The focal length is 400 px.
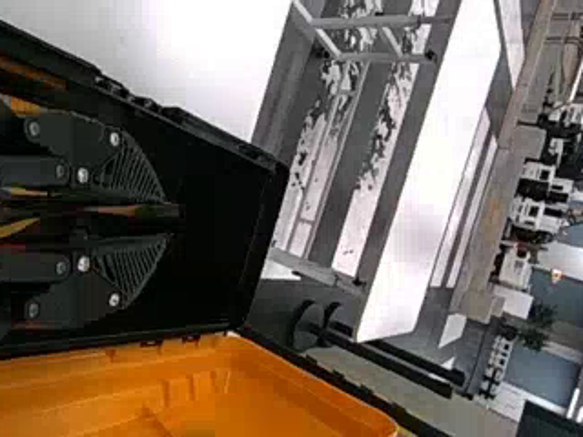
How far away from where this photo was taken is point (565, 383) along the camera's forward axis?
994.6 centimetres

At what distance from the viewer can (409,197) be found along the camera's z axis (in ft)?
3.80

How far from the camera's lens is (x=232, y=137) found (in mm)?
328

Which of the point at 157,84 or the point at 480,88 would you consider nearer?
the point at 157,84

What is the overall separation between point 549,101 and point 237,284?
749.3 centimetres

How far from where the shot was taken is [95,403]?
10.96 inches

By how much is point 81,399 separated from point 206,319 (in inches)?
4.93

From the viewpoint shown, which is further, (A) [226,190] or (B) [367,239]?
(B) [367,239]

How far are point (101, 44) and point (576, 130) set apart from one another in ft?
26.76

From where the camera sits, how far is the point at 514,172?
20.261ft

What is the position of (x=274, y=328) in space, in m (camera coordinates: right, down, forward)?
(-0.096, 0.601, 2.158)

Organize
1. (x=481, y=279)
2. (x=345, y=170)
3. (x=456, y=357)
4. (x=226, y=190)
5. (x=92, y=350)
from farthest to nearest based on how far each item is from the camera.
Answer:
1. (x=456, y=357)
2. (x=481, y=279)
3. (x=345, y=170)
4. (x=226, y=190)
5. (x=92, y=350)

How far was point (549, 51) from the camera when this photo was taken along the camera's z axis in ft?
19.69

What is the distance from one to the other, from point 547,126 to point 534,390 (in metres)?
7.62

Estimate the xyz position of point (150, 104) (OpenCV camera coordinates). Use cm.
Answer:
(-9.9, -8.0, 27.4)

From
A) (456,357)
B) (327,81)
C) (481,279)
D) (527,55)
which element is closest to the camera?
(327,81)

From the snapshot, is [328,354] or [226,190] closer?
[226,190]

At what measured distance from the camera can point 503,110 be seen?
5525mm

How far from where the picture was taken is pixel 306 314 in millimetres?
2383

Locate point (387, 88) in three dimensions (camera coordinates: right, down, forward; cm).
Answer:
(60.5, -82.9, 251.1)

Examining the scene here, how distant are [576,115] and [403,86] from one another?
6029 mm

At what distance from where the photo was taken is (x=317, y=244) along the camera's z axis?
2.32m

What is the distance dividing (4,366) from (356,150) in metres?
2.28
